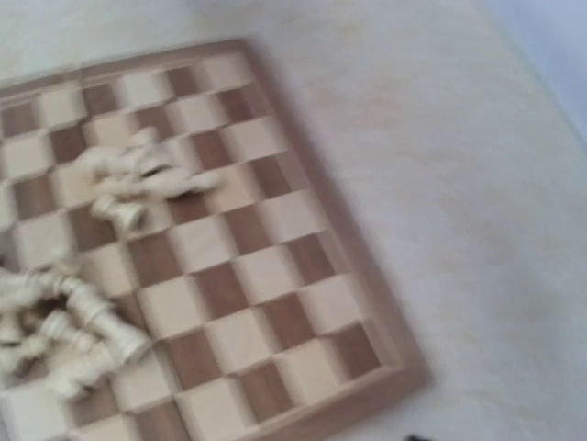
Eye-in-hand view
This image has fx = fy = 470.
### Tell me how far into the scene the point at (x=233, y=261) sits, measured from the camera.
27.6 centimeters

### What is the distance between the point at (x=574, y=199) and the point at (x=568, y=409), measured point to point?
20.0 centimeters

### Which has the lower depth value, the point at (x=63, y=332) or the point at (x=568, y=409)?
the point at (x=63, y=332)

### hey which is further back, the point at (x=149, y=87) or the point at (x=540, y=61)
the point at (x=540, y=61)

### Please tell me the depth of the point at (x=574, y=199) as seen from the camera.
40.8 centimeters

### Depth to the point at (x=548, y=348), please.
32.9 centimeters

